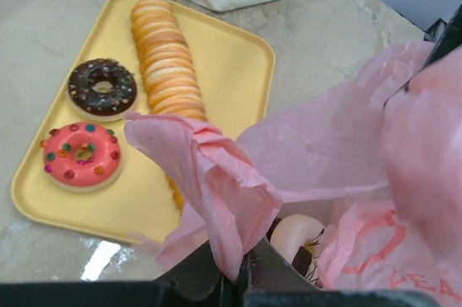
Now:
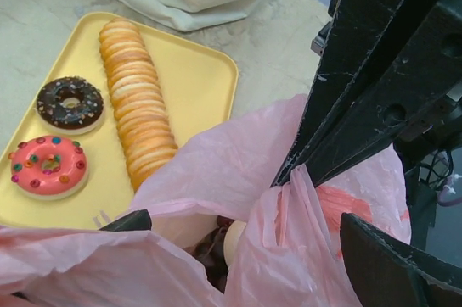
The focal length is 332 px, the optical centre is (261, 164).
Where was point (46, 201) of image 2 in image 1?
[80, 193]
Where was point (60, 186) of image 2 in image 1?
[95, 177]
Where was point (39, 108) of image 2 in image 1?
[71, 92]
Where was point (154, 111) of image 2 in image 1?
[191, 98]
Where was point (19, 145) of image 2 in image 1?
[51, 132]
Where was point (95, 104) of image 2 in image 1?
[129, 89]
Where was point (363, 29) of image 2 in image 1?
moved
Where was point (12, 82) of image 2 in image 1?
[40, 62]
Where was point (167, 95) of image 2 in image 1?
[201, 81]
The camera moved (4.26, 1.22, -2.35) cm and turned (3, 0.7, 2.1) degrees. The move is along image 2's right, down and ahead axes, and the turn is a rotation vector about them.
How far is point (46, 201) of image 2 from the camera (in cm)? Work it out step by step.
Same point in image 1: (80, 193)
Lens distortion: small
With the camera's turn undone = (80, 193) rotated by (-3, -0.7, -2.1) degrees = (75, 218)
Parallax in x = 75 - 46 = 29 px
Pixels from centre = 75 - 261 = -186 px
Depth = (focal length · move right - pixels from centre · move ahead) / parallax = (332 · 4.26 - (-186) · (-2.35)) / 29 = (1414.32 - 437.1) / 29 = 977.22 / 29 = 33.7 cm
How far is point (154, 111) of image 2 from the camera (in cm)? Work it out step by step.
Same point in image 1: (191, 98)
Lens distortion: small
With the camera's turn undone = (191, 98) rotated by (-3, -0.7, -2.1) degrees = (185, 118)
Parallax in x = 185 - 154 = 31 px
Pixels from centre = 185 - 261 = -76 px
Depth = (focal length · move right - pixels from centre · move ahead) / parallax = (332 · 4.26 - (-76) · (-2.35)) / 31 = (1414.32 - 178.6) / 31 = 1235.72 / 31 = 39.9 cm
